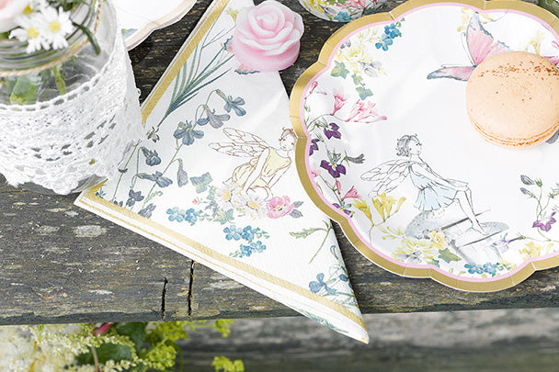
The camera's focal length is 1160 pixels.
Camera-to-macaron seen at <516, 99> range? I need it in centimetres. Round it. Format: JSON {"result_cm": 59}
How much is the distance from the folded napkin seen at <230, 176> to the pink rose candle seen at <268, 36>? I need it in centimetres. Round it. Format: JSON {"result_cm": 8}
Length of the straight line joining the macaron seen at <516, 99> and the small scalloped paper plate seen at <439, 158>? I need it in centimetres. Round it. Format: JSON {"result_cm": 5}
